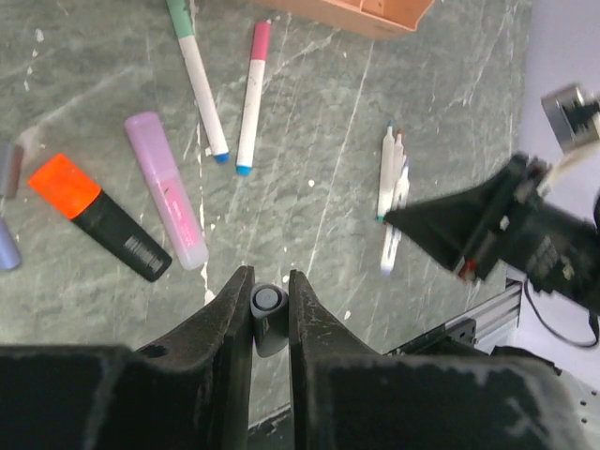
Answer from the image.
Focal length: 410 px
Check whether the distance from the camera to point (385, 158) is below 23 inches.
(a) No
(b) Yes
(b)

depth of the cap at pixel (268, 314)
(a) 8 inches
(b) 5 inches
(b)

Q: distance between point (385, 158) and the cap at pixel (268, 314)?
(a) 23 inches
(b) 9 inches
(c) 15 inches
(c)

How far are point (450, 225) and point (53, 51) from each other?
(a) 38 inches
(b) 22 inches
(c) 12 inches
(c)

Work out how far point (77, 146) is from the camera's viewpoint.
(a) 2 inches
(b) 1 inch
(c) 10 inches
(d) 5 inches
(c)

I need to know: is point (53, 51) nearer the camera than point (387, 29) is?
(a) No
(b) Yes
(b)

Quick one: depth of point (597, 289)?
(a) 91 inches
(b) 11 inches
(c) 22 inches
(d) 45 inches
(b)

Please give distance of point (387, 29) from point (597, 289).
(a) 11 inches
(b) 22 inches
(a)

